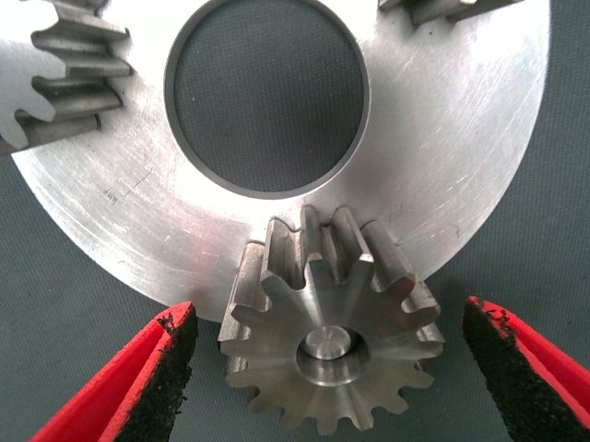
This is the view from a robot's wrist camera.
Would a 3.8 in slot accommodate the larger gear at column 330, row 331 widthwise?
yes
